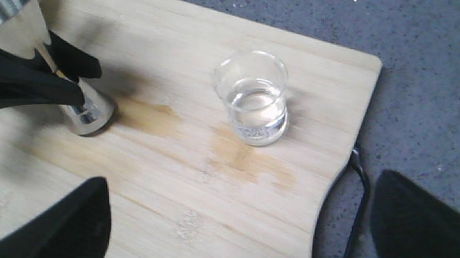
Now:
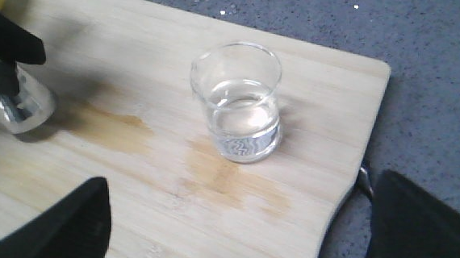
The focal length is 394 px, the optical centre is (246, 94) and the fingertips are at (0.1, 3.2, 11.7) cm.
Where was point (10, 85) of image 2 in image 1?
[77, 97]
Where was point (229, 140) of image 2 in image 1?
[246, 129]
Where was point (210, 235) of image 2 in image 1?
[233, 203]
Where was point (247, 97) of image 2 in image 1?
[259, 91]
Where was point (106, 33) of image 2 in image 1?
[133, 28]
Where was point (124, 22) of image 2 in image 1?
[148, 18]
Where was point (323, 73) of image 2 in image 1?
[323, 67]
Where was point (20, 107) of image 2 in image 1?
[85, 113]
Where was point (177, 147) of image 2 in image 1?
[202, 132]
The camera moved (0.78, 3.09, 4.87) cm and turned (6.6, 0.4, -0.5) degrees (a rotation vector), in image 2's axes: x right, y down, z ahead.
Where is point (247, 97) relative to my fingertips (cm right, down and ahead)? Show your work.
Match in image 1: (259, 91)
Lens distortion: small
Without the rotation = (259, 91) rotated by (-6.6, -0.4, 0.5) degrees = (256, 137)
Shift in y = 137 - 97 = 40 px
Pixels from centre = 137 - 94 = 43 px
Depth = (focal length * move down - pixels from centre * move ahead) / shift = (394 * 3.09 - 43 * 4.87) / 40 = (1217.46 - 209.41) / 40 = 1008.05 / 40 = 25.2 cm
Right of the camera = (x - centre x) * depth / focal length = (247 - 246) * 25.2 / 394 = 0.1 cm
Down from the camera = (y - centre y) * depth / focal length = (97 - 94) * 25.2 / 394 = 0.2 cm
From the fingertips = (right, down, depth) - fingertips = (0.1, 0.2, 25.2) - (0.1, 3.2, 11.7) = (0.0, -3.0, 13.5) cm
Would the fingertips close on that exact spot? no
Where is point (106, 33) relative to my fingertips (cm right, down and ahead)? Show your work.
Match in image 1: (133, 28)
Lens distortion: small
Without the rotation = (133, 28) rotated by (-6.6, -0.4, 0.5) degrees = (132, 73)
Shift in y = 73 - 33 = 40 px
Pixels from centre = 73 - 94 = -21 px
Depth = (focal length * move down - pixels from centre * move ahead) / shift = (394 * 3.09 - (-21) * 4.87) / 40 = (1217.46 - (-102.27)) / 40 = 1319.73 / 40 = 33.0 cm
Right of the camera = (x - centre x) * depth / focal length = (106 - 246) * 33.0 / 394 = -11.7 cm
Down from the camera = (y - centre y) * depth / focal length = (33 - 94) * 33.0 / 394 = -5.1 cm
From the fingertips = (right, down, depth) - fingertips = (-11.7, -5.1, 33.0) - (0.1, 3.2, 11.7) = (-11.8, -8.3, 21.3) cm
Would the fingertips close on that exact spot? no
